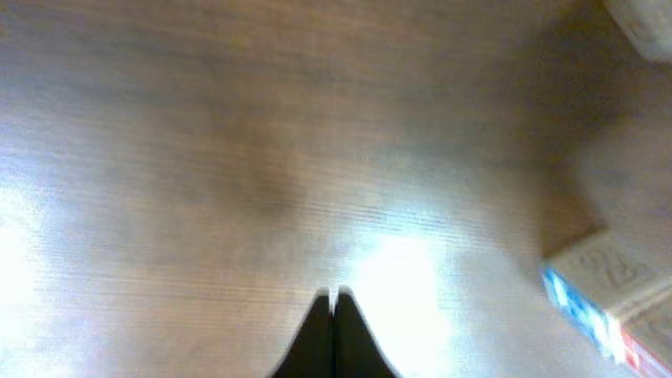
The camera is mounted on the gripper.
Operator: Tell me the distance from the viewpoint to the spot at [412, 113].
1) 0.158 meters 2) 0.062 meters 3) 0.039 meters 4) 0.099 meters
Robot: 4
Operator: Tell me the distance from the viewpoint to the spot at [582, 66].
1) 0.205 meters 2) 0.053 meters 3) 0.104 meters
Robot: 3
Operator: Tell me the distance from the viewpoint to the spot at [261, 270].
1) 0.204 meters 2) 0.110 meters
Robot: 2
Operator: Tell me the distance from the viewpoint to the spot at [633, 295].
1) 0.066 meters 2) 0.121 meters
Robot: 2
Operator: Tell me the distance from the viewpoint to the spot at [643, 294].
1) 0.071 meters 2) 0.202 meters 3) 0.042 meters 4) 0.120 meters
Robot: 4
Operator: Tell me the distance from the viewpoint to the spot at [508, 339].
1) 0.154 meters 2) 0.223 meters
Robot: 1
